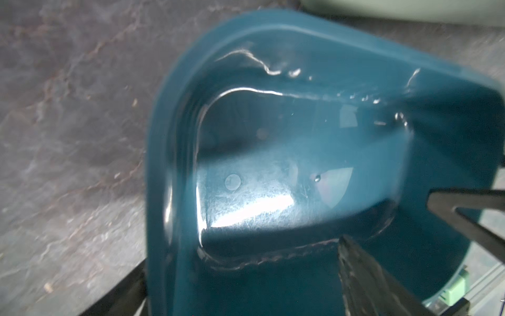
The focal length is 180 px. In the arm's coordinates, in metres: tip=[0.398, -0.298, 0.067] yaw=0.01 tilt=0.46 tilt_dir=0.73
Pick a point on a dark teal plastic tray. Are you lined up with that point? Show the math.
Dark teal plastic tray: at (313, 125)
Spot straight below the gripper: (233, 212)
Error right in the picture ~ 0.067 m
Error up in the picture ~ 0.062 m
Picture right, in the arm's axes = (cos(yaw), sin(yaw)) = (cos(0.01), sin(0.01)) = (1.000, 0.010)
Picture up, in the arm's axes = (-sin(yaw), cos(yaw)) = (-0.010, 1.000)
Move = error right * picture right + error up * picture up = 0.067 * (1.000, 0.010) + 0.062 * (-0.010, 1.000) = (0.066, 0.063) m
Goal = tip + move = (0.398, -0.298) + (0.066, 0.063) = (0.464, -0.235) m
Distance to move = sqrt(0.066**2 + 0.063**2) = 0.091 m
Lined up (within 0.02 m)? 0.091 >= 0.02, so no
